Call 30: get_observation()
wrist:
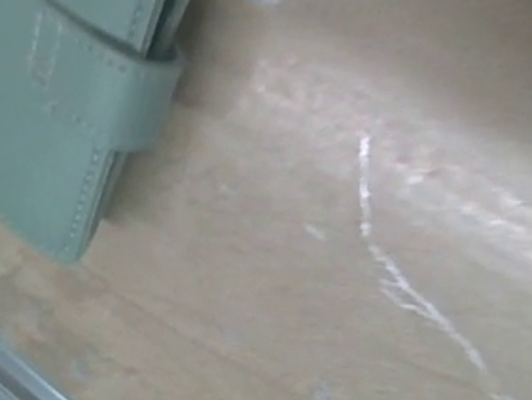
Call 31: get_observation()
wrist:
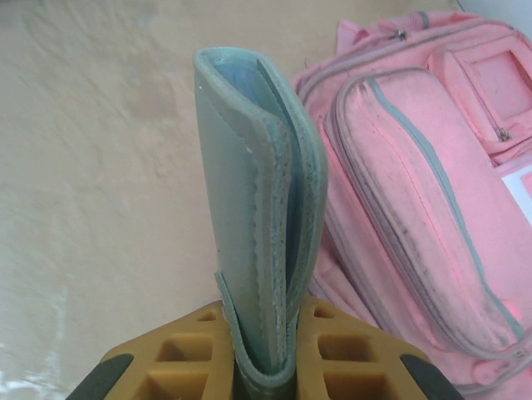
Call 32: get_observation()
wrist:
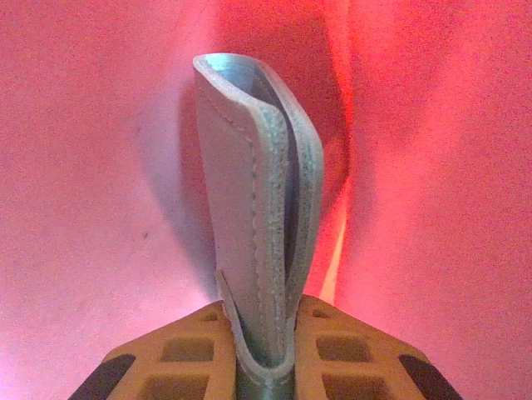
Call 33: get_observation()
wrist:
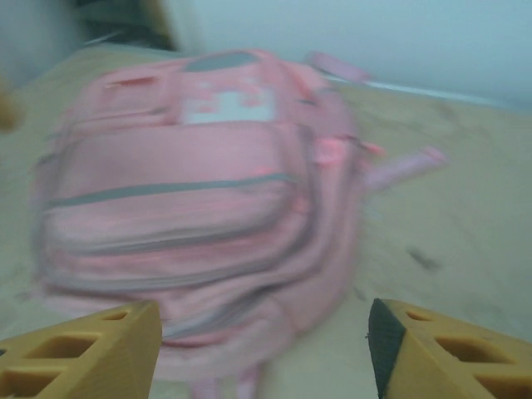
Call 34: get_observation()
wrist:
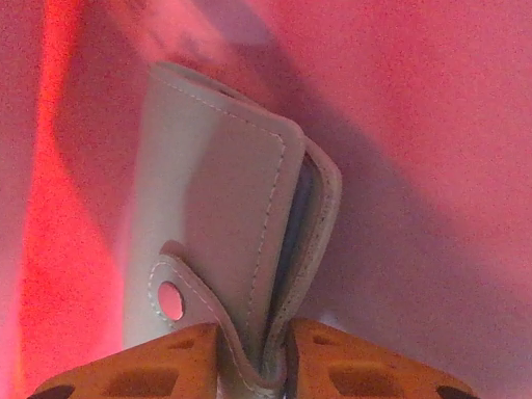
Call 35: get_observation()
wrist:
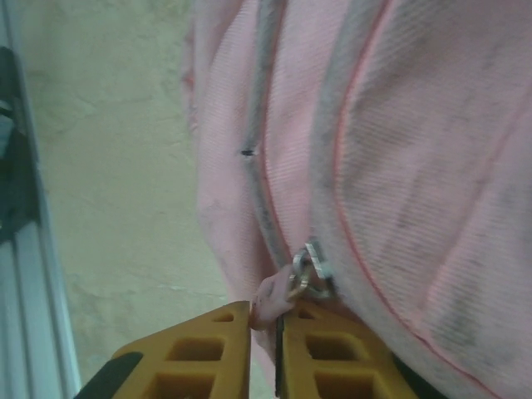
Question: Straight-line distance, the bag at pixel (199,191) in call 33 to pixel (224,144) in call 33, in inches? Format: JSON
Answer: {"result_in": 2.6}

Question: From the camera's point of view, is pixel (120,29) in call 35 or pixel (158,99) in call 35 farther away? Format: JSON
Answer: {"result": "pixel (120,29) in call 35"}

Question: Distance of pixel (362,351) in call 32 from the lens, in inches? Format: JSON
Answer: {"result_in": 2.8}

